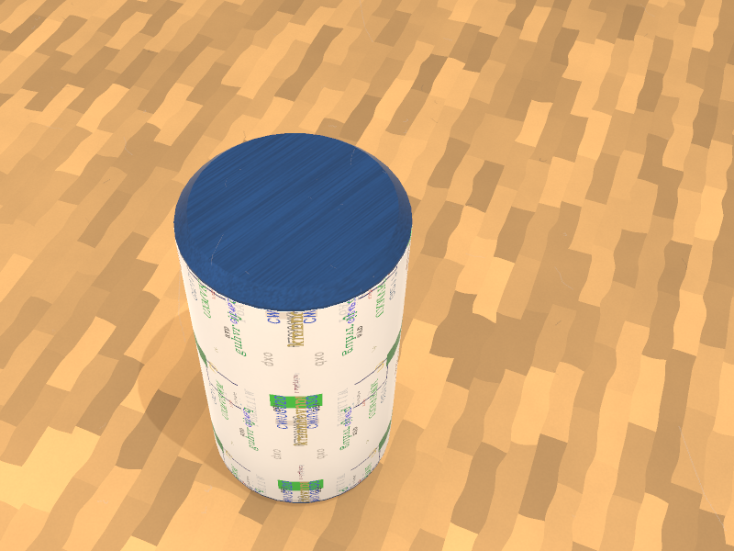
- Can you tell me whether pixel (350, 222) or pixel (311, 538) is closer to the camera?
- pixel (350, 222)
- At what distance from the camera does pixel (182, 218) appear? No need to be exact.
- ~244 mm
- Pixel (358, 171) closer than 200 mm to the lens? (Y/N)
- N
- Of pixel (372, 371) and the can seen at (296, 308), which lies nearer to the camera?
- the can seen at (296, 308)
